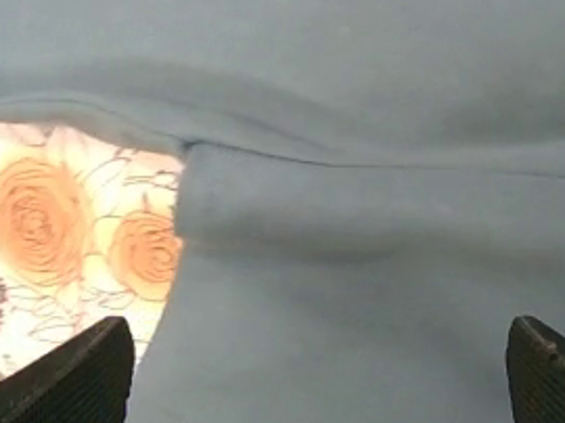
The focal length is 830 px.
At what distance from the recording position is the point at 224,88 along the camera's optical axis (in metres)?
0.215

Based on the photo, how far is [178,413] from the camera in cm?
23.9

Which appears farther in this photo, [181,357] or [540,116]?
[181,357]

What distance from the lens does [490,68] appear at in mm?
185

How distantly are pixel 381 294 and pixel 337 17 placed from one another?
69mm

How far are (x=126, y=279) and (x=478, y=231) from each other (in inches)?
4.09

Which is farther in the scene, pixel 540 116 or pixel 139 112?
pixel 139 112

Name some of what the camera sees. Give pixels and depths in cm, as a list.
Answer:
- sleeve [346,407]: 21.6 cm

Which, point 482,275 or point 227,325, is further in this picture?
point 227,325

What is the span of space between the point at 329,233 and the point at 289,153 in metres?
0.023

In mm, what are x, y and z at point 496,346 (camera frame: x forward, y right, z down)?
(195, 52, 33)

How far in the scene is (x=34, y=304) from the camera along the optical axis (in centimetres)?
25.7

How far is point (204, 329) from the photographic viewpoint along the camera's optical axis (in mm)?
231

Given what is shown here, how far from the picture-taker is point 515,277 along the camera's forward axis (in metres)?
0.190

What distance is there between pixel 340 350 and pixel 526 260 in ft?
0.179

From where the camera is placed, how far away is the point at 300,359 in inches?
8.63

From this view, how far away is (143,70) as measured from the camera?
225 millimetres

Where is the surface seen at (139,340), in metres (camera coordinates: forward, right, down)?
(0.241, -0.042, 0.038)
